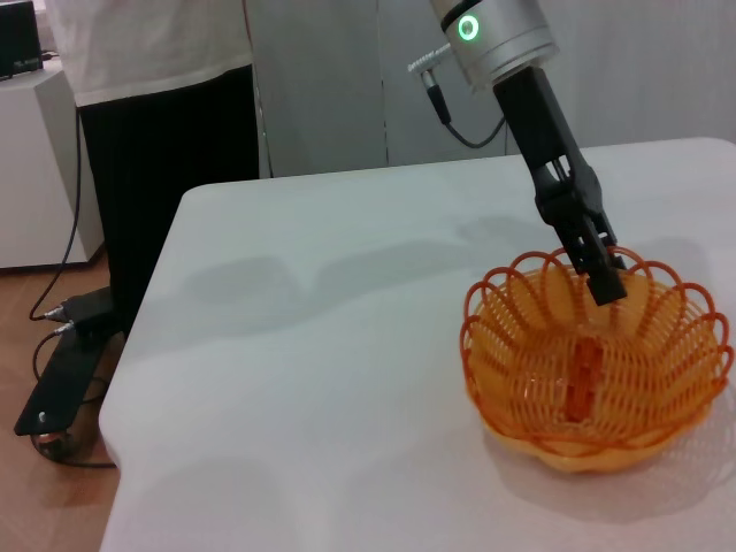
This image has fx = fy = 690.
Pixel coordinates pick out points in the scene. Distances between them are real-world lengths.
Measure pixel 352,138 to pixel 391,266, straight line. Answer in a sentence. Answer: Measured in 3D, the distance from pixel 352,138 to pixel 391,266 is 140.4cm.
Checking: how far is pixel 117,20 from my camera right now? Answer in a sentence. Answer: Looking through the camera, pixel 117,20 is about 98.5cm away.
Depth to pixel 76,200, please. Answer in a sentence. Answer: Seen from the camera, pixel 76,200 lies at a depth of 179.4cm.
